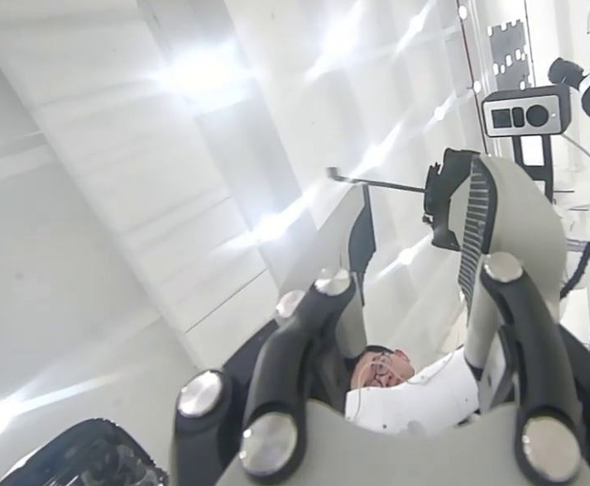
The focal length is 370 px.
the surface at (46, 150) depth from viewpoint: 5.77 m.
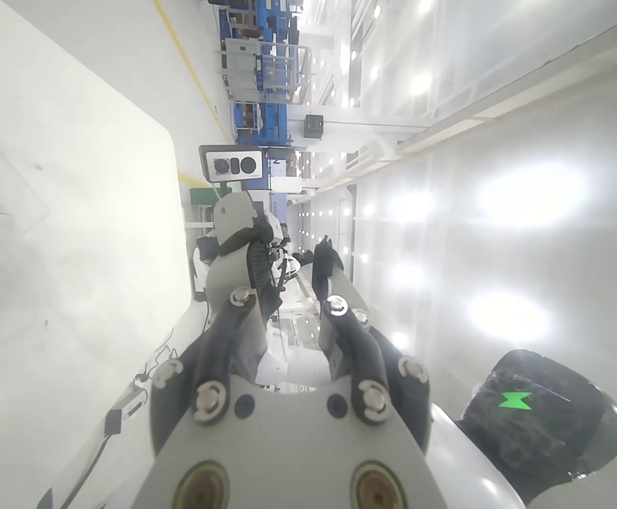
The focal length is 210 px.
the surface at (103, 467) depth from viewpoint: 0.95 m.
